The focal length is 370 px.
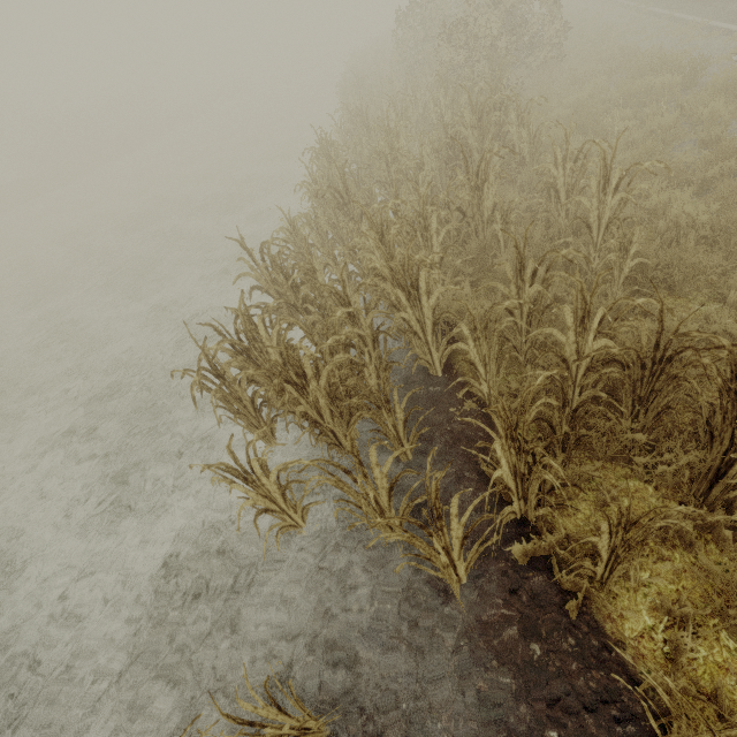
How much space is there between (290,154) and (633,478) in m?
19.4

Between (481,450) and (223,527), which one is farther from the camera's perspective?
(223,527)

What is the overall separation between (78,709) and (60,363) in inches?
307

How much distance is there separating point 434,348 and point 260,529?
2941 mm

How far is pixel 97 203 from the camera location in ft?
80.0

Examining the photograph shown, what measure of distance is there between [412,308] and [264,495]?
2.50m

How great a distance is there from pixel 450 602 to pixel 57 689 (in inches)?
158

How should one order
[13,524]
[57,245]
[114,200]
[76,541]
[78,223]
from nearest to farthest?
[76,541], [13,524], [57,245], [78,223], [114,200]

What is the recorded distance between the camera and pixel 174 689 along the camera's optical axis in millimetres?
3355

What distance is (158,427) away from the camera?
6066mm

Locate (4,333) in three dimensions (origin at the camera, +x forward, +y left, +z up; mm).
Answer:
(11422, 11297, 1089)

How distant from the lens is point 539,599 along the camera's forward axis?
2.96m

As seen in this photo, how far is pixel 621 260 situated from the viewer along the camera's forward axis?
431 cm

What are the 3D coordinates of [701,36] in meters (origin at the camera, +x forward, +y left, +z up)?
(11.14, -10.08, 10.04)

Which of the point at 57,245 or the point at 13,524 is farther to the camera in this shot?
the point at 57,245

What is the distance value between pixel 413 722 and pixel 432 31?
20750mm

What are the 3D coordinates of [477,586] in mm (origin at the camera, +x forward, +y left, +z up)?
(3160, -933, -1871)

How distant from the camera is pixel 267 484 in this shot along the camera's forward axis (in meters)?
3.31

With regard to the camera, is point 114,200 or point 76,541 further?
point 114,200

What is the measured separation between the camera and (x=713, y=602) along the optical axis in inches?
104

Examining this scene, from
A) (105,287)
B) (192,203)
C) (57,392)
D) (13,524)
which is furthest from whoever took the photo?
(192,203)

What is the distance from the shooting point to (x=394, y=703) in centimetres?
281

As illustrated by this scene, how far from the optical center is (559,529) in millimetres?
3254
